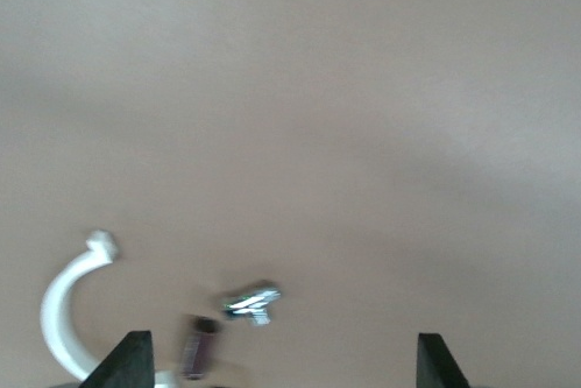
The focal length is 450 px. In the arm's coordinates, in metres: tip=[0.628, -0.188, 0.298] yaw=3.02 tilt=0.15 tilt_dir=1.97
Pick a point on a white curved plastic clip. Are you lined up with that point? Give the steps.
White curved plastic clip: pixel (62, 340)
Spot straight below the gripper: (280, 185)
Gap right in the picture ≈ -0.234 m
Gap up in the picture ≈ -0.157 m
Picture right, in the arm's axes = (cos(yaw), sin(yaw)) = (cos(3.02), sin(3.02)) = (-0.993, 0.121)
Picture up, in the arm's axes = (-sin(yaw), cos(yaw)) = (-0.121, -0.993)
Move = gap right × picture right + gap up × picture up = -0.234 × (-0.993, 0.121) + (-0.157) × (-0.121, -0.993) = (0.251, 0.128) m
Target = tip + move = (0.628, -0.188) + (0.251, 0.128) = (0.879, -0.060) m
Distance to move = √(0.251² + 0.128²) = 0.282 m
Lined up (within 0.02 m)? 0.282 ≥ 0.02, so no
